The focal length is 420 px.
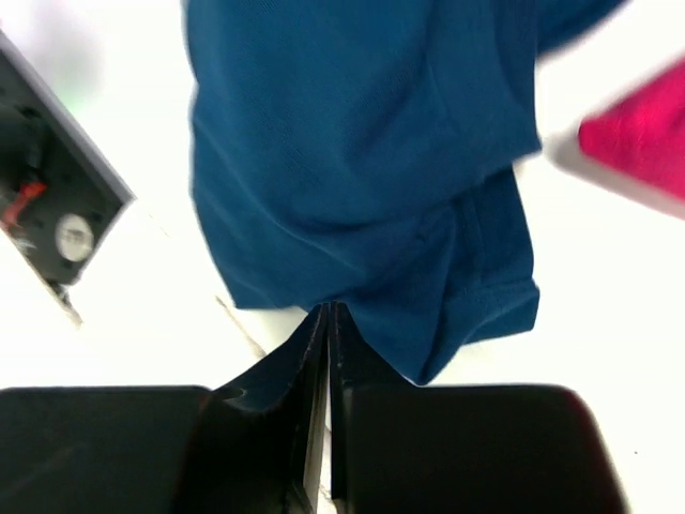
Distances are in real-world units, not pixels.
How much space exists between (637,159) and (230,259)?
171 millimetres

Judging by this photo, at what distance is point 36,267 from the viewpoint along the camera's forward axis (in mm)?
308

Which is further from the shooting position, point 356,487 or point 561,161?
point 561,161

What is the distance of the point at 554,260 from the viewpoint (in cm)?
17.0

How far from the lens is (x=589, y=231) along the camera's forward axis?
0.544 feet

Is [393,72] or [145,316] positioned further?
[145,316]

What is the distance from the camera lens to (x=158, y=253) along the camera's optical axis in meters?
0.254

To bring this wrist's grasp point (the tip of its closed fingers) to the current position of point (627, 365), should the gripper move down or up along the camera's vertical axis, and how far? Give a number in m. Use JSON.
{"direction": "down", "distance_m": 0.021}

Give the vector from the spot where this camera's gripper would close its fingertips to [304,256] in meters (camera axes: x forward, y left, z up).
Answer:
(0.030, 0.012, 0.021)

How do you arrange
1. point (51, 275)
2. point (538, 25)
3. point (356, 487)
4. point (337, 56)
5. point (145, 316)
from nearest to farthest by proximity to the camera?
point (356, 487) < point (337, 56) < point (538, 25) < point (145, 316) < point (51, 275)

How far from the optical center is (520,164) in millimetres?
175

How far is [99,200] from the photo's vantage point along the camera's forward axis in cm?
27.3

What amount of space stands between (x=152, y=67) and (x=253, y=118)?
154mm

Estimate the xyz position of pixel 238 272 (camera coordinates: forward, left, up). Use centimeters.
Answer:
(20.5, 5.2, -0.6)

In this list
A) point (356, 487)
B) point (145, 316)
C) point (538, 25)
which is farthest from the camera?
point (145, 316)

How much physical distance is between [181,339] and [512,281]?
7.23 inches

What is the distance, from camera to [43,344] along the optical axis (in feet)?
1.004

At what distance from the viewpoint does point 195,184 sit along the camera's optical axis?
20.1cm

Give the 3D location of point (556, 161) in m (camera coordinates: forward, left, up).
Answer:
(0.170, -0.086, 0.040)

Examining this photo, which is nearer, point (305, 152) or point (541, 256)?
point (305, 152)

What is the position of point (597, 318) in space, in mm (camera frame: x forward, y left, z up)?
(164, -99, -23)

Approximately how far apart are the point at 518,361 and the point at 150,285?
208 mm

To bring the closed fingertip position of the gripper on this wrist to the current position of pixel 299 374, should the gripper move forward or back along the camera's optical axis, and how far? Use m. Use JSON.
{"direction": "back", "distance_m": 0.064}

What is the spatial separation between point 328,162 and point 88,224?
0.209 meters

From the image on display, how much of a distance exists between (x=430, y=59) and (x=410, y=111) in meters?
0.018

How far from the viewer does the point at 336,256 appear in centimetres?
16.8

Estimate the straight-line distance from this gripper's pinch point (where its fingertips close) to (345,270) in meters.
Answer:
0.029
